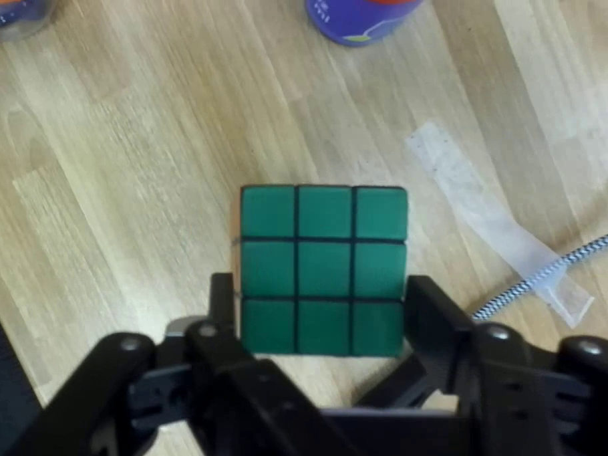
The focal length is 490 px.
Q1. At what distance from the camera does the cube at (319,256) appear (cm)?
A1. 16.1

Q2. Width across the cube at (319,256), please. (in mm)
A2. 57

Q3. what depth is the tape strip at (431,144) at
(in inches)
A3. 9.6

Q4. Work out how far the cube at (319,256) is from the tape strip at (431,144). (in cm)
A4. 12.2

